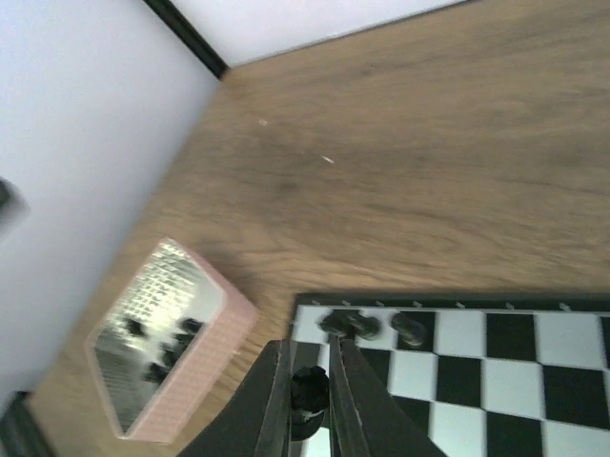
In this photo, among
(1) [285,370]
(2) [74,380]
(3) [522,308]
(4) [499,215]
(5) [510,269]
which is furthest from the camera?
(2) [74,380]

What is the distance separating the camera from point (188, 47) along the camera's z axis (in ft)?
2.552

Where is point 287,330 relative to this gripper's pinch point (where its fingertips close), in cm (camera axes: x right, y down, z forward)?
(-1.6, 6.1, 25.2)

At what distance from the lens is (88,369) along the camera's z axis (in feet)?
1.743

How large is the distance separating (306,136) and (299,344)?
0.290 metres

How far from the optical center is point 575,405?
209 mm

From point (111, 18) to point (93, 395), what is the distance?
0.634 meters

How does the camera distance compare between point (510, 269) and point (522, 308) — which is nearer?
point (522, 308)

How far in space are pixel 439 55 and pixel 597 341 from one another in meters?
0.351

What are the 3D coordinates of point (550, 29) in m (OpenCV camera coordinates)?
(0.247, -0.199, 0.368)

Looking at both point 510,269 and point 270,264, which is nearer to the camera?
point 510,269

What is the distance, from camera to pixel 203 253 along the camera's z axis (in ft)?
1.676

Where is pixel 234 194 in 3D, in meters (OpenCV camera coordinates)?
(-0.098, -0.049, 0.537)

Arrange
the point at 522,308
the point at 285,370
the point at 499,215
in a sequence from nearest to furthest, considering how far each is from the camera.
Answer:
the point at 285,370
the point at 522,308
the point at 499,215

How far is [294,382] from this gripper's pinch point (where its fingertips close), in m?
0.026

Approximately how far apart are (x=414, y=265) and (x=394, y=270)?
19 millimetres

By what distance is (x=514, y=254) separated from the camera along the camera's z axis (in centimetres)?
28.3

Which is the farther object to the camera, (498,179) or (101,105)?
(101,105)

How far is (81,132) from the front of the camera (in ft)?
2.143

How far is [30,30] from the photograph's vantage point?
585 millimetres

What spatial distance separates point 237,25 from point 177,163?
0.285m

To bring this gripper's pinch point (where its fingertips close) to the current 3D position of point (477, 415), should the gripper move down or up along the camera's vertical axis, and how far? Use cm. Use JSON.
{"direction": "down", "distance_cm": 8.3}

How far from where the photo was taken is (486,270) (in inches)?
11.37

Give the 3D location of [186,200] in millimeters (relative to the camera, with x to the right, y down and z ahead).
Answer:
(-192, -46, 609)

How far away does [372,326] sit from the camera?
0.293 m

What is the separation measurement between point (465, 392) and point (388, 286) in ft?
0.358

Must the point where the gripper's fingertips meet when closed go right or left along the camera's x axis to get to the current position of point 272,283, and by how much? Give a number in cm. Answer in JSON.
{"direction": "left", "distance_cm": 3.6}
